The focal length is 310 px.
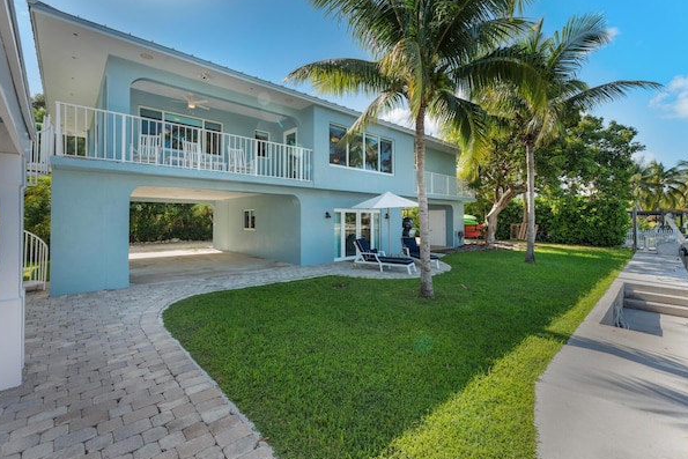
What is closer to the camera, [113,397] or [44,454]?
[44,454]

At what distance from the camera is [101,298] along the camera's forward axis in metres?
7.39

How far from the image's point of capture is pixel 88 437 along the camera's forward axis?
2.80 m

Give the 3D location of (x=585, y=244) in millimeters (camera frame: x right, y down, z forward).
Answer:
(15605, 958, 20491)

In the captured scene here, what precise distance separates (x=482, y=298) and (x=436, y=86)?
5248 mm

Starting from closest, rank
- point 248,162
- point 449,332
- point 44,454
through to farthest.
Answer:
1. point 44,454
2. point 449,332
3. point 248,162

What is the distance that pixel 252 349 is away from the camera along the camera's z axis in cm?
459

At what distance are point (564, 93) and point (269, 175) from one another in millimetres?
11602

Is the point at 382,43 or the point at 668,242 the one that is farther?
the point at 668,242

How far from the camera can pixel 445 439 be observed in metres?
2.76

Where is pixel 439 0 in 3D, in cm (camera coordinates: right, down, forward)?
(208, -497, 672)

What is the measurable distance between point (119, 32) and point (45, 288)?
6.91 m

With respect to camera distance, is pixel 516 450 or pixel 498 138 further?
pixel 498 138

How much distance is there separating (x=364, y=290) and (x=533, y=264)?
824cm

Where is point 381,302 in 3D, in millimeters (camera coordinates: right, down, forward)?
(843, 1665, 7231)

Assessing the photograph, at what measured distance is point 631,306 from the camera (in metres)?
9.04

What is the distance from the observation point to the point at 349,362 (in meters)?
4.23

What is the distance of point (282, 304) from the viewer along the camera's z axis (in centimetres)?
691

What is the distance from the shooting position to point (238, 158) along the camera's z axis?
35.3 ft

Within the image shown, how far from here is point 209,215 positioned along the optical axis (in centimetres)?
2474

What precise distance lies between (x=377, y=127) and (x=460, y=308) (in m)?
10.2

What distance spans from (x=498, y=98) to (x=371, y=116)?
5.07 meters

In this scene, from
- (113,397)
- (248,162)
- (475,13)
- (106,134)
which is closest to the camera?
(113,397)
